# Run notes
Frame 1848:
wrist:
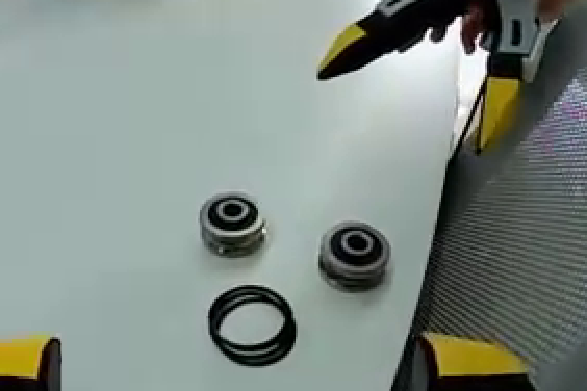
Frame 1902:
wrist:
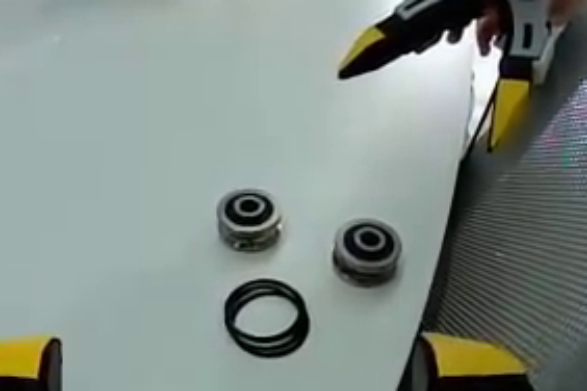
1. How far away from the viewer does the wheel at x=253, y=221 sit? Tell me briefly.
About 27.5 cm from the camera.
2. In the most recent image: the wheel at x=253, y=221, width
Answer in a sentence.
That'd be about 4.1 cm.
